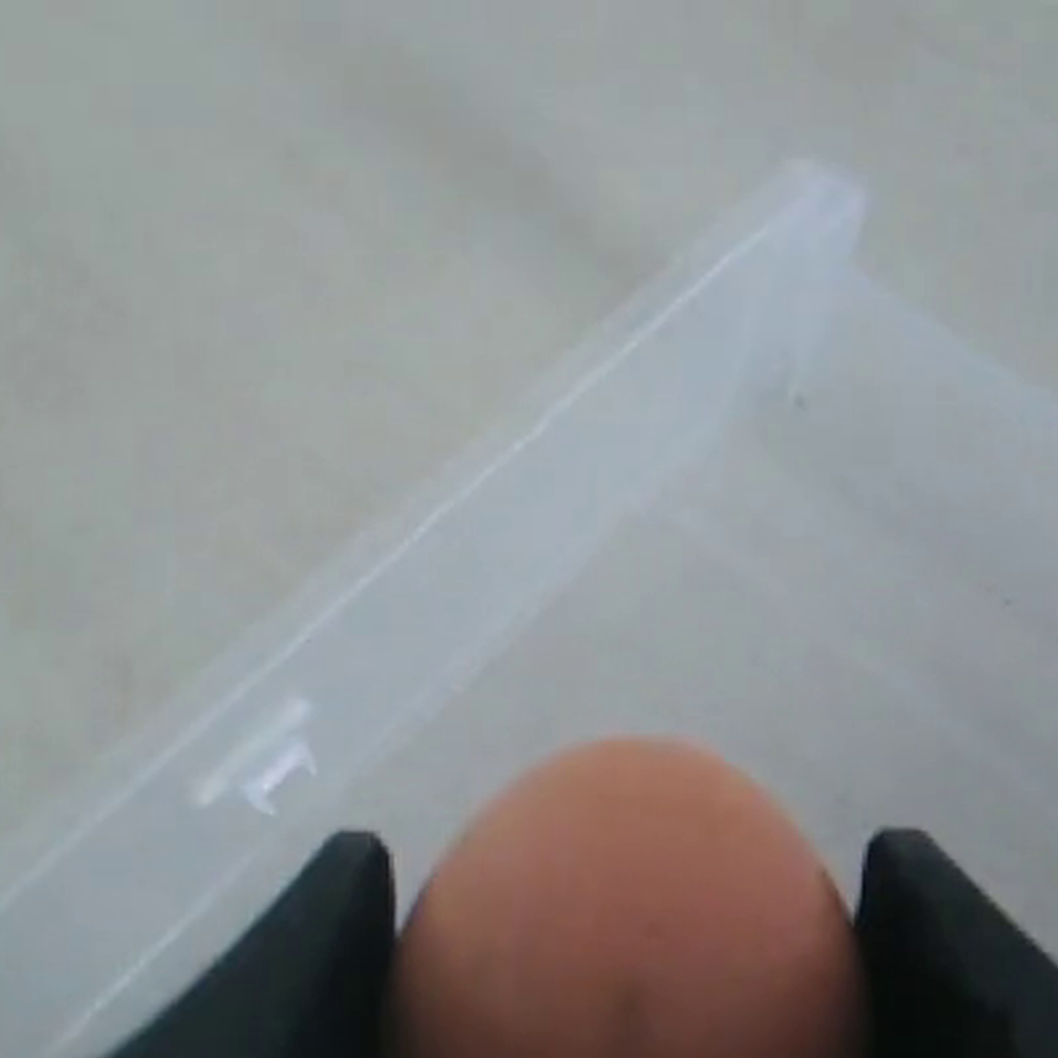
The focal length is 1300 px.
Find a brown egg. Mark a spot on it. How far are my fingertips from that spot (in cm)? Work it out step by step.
Where the fingertips would meet: at (629, 922), depth ≈ 12.0 cm
Brown egg: at (630, 1030), depth ≈ 9.0 cm
Forward = object depth - fingertip depth = 9.0 - 12.0 = -3.0 cm
Right of the fingertips ≈ 0.0 cm
Down from the fingertips ≈ -0.1 cm
Total distance = √(forward² + right² + down²) = √((-3.0)² + 0.0² + (-0.1)²) = 3.0 cm
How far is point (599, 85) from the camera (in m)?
0.402
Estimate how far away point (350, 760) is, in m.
0.292
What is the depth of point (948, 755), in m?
0.297
